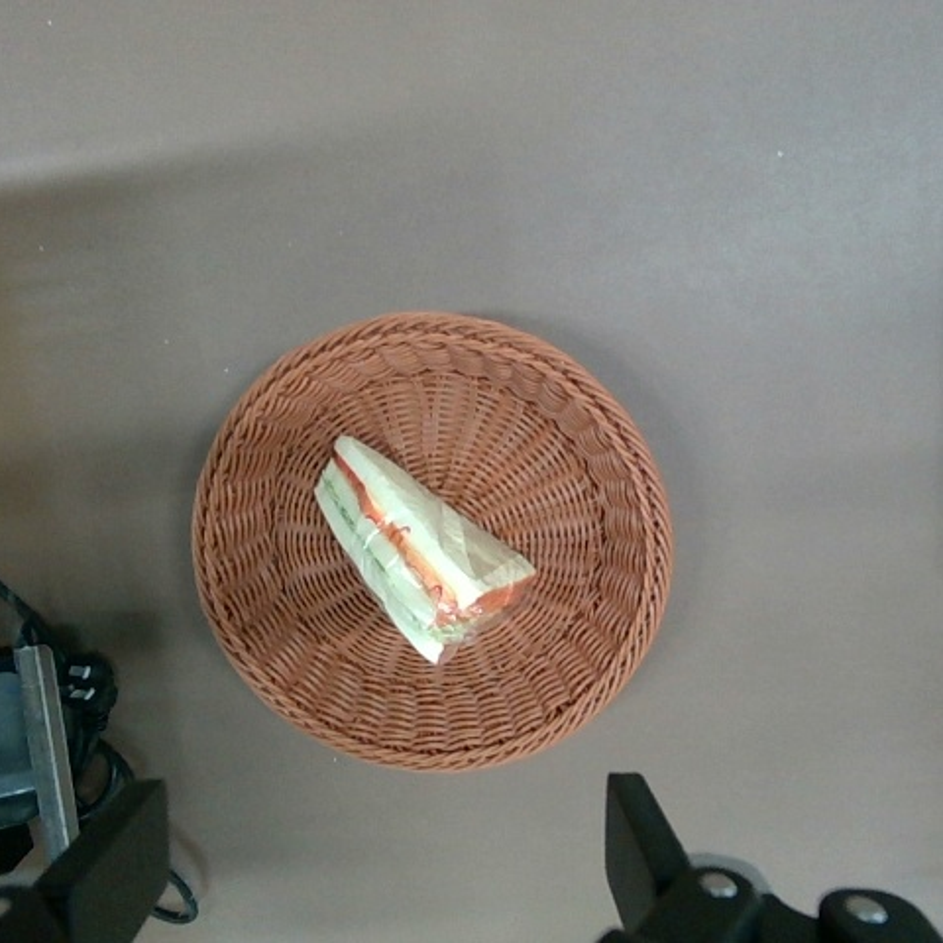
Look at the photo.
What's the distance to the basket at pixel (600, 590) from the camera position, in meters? 0.504
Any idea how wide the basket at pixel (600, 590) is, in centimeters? 29.0
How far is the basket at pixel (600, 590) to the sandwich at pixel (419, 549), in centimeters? 14.7
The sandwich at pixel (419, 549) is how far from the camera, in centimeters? 41.3
